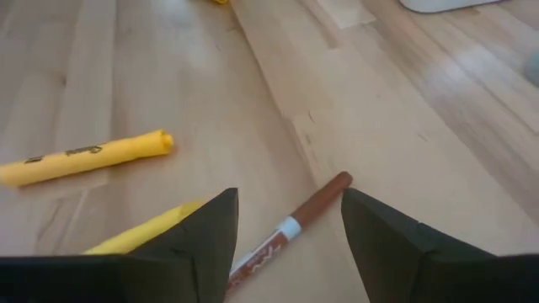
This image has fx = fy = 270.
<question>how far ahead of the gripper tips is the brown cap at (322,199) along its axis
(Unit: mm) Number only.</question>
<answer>56</answer>
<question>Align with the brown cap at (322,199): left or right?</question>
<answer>right</answer>
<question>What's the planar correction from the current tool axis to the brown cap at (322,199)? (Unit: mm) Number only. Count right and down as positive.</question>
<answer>(24, 33)</answer>
